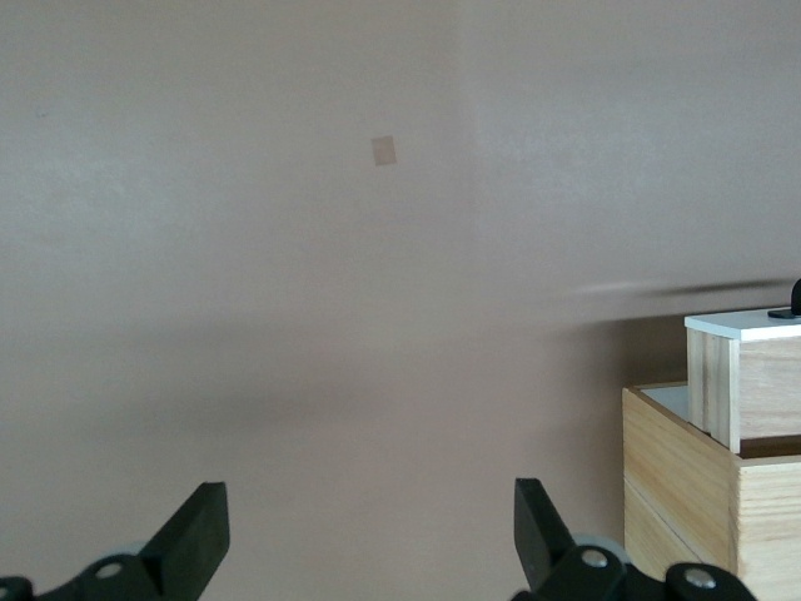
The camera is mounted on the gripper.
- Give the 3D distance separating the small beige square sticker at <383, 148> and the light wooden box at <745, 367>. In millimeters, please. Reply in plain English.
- The distance of the small beige square sticker at <383, 148> from the light wooden box at <745, 367> is about 424 millimetres.
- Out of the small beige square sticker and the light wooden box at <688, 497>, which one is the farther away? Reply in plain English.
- Looking at the small beige square sticker and the light wooden box at <688, 497>, the one further back is the small beige square sticker.
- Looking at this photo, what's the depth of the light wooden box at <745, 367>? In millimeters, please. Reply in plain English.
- The light wooden box at <745, 367> is at a depth of 461 millimetres.
